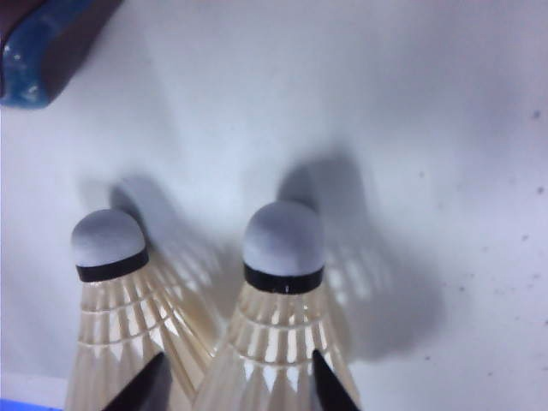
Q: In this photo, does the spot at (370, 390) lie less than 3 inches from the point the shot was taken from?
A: No
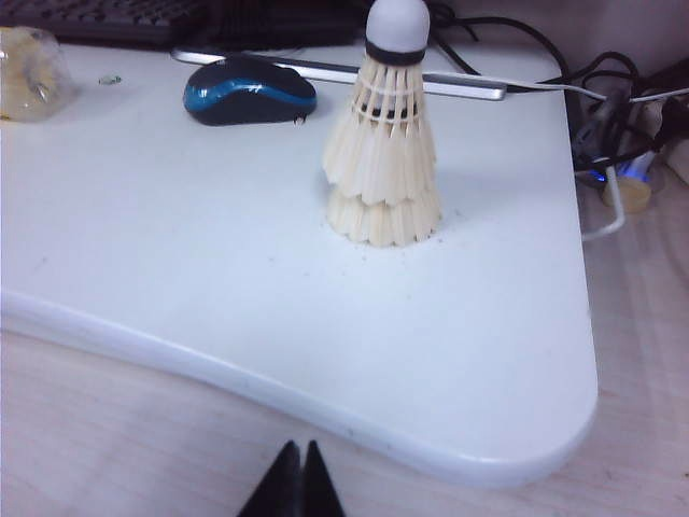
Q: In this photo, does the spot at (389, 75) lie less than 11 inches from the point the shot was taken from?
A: Yes
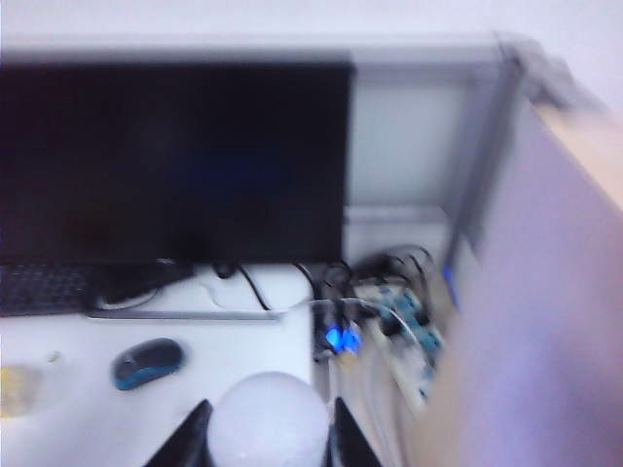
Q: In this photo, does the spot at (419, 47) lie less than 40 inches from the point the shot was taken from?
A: Yes
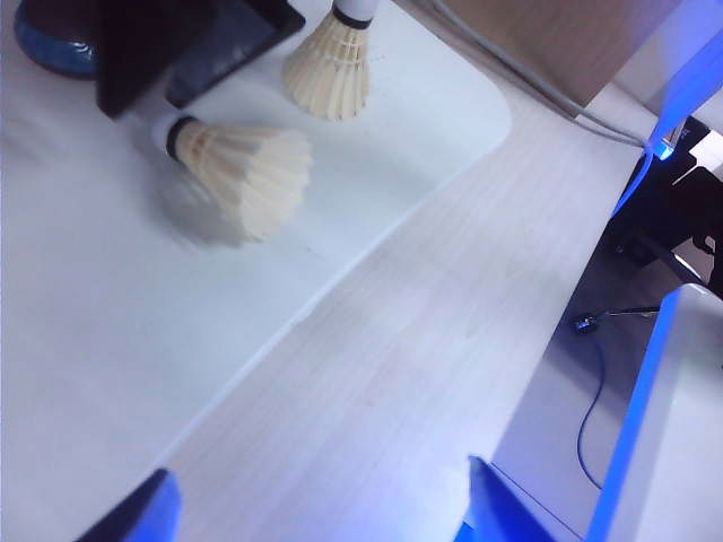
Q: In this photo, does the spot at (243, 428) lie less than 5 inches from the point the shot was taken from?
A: No
